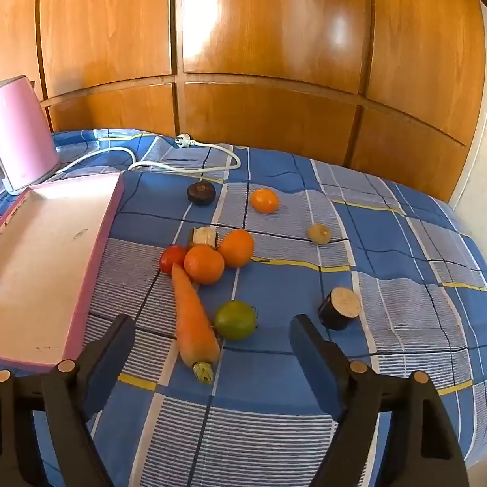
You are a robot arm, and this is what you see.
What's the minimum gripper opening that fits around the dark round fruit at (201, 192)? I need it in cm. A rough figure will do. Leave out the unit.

4

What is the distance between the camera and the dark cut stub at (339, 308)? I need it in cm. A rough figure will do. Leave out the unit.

18

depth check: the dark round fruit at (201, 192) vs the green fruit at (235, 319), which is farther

dark round fruit

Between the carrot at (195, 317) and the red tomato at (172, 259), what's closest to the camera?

carrot

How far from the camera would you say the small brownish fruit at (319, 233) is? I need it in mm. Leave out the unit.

268

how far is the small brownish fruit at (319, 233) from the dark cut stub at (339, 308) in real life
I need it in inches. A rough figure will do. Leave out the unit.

4

